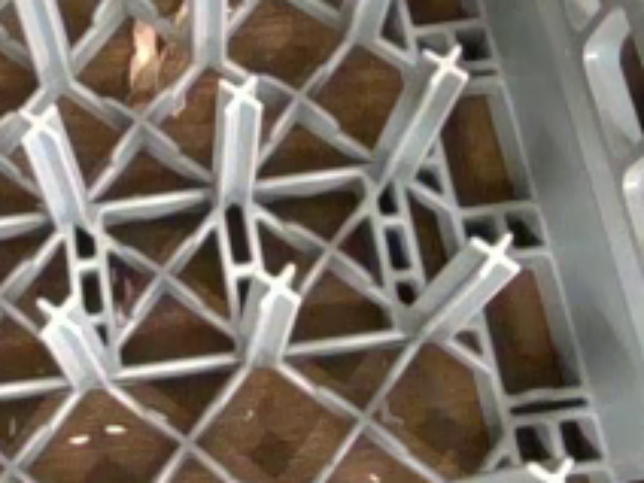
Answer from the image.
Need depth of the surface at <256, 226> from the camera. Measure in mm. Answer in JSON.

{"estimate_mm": 327}

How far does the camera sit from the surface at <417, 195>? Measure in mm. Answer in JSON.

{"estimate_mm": 336}

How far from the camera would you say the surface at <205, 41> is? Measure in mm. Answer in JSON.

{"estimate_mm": 328}

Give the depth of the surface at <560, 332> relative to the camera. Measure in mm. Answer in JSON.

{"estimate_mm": 331}

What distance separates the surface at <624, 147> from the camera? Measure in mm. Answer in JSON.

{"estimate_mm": 293}

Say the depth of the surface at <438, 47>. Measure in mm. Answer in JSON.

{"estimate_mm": 356}

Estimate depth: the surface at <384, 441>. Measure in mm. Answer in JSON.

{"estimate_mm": 313}

